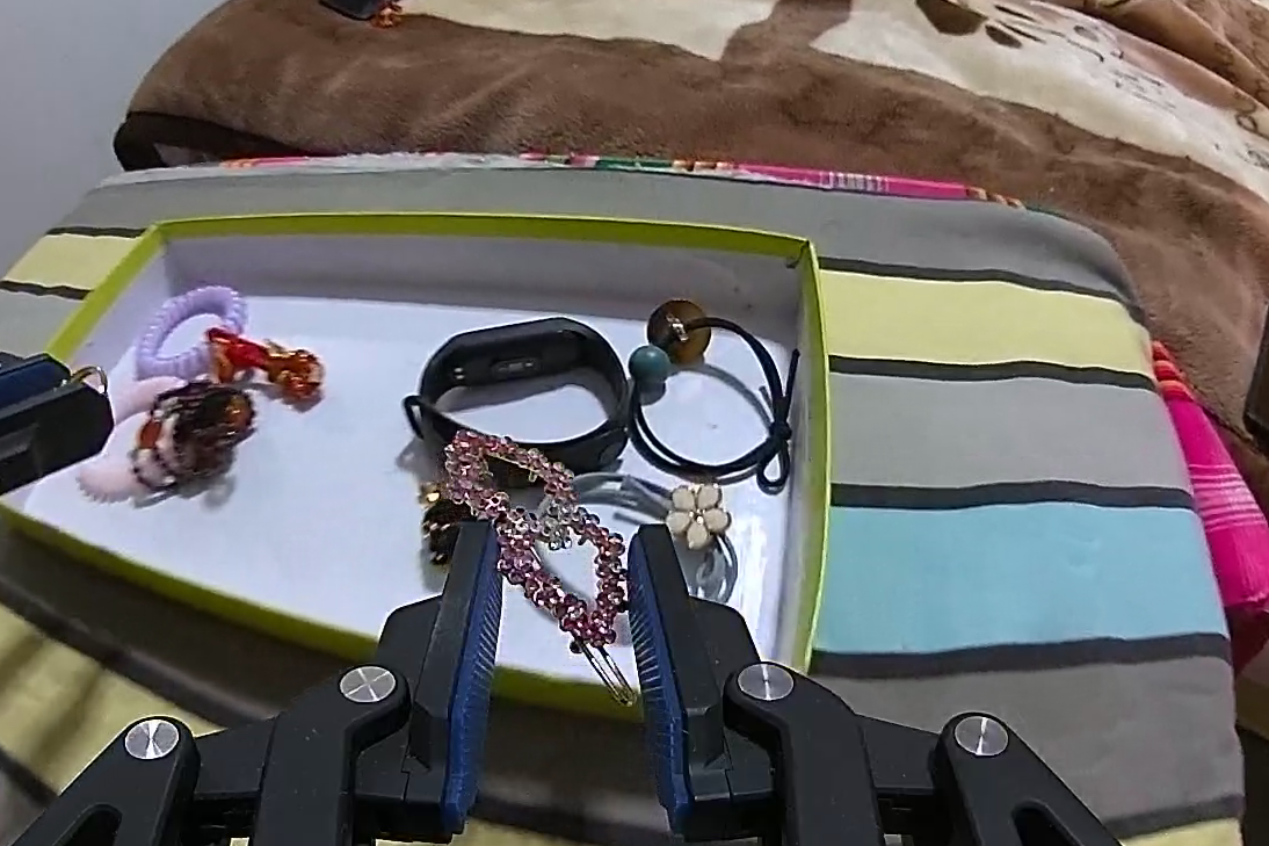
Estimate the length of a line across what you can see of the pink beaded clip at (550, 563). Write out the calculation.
Physical size ≈ 1.9 cm
Edge pixels: (520, 586), (602, 525)
Size in the image = √((602 - 520)² + (586 - 525)²) = 102 px
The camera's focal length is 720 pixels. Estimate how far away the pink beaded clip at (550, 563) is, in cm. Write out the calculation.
Distance = focal length × physical size / size in the image = 720 × 1.9 / 102 = 13.4 cm
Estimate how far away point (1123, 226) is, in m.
0.353
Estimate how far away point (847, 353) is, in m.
0.230
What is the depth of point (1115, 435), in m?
0.185
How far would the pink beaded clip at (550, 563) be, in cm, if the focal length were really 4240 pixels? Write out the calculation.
Distance = focal length × physical size / size in the image = 4240 × 1.9 / 102 = 79.0 cm
